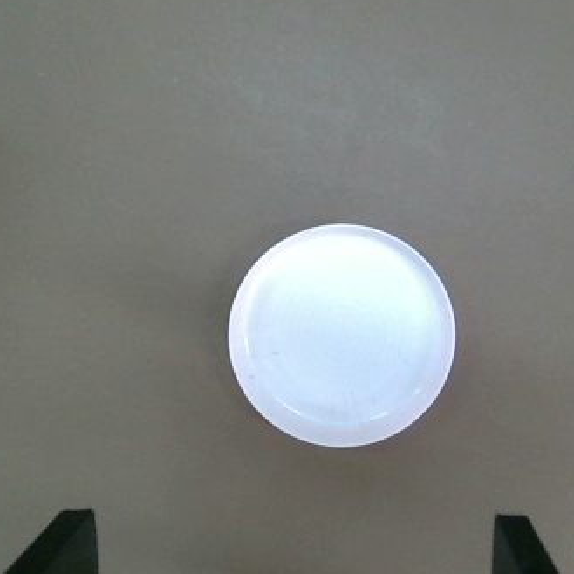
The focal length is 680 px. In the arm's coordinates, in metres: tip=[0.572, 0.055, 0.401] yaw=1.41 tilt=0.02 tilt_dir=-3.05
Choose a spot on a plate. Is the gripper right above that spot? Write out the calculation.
Plate: at (339, 316)
Where the gripper would land: (331, 311)
Offset right in the picture: about 0.007 m
Offset up in the picture: about -0.004 m
Picture right, in the arm's axes = (cos(yaw), sin(yaw)) = (cos(1.41), sin(1.41)) = (0.160, 0.987)
Picture up, in the arm's axes = (-sin(yaw), cos(yaw)) = (-0.987, 0.160)
Move = offset right * picture right + offset up * picture up = 0.007 * (0.160, 0.987) + (-0.004) * (-0.987, 0.160) = (0.005, 0.006) m
Goal = tip + move = (0.572, 0.055) + (0.005, 0.006) = (0.577, 0.061) m
Distance to move = sqrt(0.005^2 + 0.006^2) = 0.008 m
Lined up (within 0.02 m)? 0.008 < 0.02, so yes
